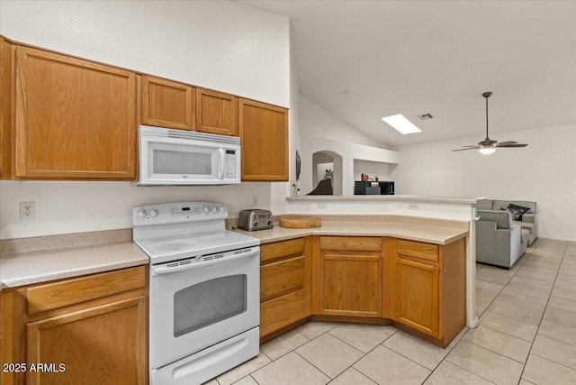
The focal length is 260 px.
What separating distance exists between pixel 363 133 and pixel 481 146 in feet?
11.4

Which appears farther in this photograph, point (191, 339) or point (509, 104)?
point (509, 104)

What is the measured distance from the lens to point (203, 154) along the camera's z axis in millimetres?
2014

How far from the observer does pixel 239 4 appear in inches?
104

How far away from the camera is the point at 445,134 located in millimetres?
7133

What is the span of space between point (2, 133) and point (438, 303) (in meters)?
2.93

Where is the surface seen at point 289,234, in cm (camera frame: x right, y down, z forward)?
(1, 35, 219)

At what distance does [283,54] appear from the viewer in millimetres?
2963

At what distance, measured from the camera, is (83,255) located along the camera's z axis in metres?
1.58

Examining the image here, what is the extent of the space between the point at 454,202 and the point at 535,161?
5.74m

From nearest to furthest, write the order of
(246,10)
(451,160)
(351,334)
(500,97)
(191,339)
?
(191,339), (351,334), (246,10), (500,97), (451,160)

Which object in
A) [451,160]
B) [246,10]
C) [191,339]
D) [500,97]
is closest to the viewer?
[191,339]

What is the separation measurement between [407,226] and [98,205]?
264cm

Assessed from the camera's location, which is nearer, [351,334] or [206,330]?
[206,330]

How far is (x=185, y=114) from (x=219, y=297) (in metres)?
1.36

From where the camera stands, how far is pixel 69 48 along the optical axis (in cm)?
175

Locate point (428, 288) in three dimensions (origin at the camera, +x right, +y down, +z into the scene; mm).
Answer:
(1102, 753, 2041)

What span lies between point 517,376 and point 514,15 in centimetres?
358

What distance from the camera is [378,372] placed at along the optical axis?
179 centimetres

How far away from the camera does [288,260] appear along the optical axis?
7.18 feet

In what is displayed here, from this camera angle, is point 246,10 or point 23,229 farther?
point 246,10

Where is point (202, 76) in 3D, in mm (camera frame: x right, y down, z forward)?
(-775, -1047, 2354)

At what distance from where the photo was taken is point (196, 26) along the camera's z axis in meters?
2.33
